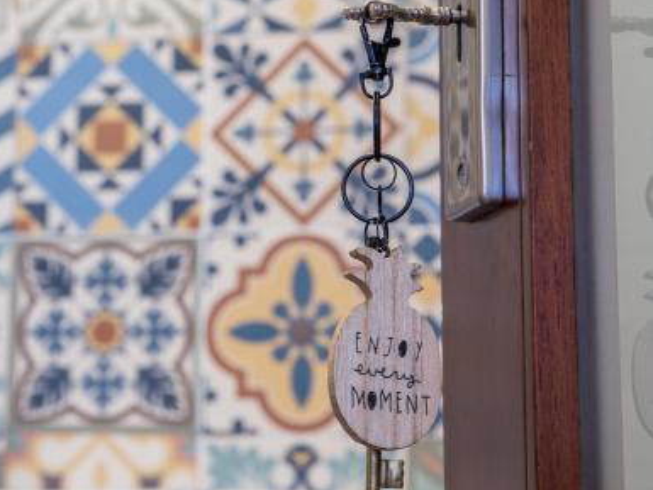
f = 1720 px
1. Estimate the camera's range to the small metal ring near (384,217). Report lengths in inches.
29.5 in.
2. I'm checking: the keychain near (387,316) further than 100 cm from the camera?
No.
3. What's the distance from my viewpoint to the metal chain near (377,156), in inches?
28.7 in.
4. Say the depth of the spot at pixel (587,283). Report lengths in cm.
64.6 cm.
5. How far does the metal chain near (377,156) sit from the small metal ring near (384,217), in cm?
3.4 cm.
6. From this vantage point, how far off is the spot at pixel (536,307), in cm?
64.7 cm.
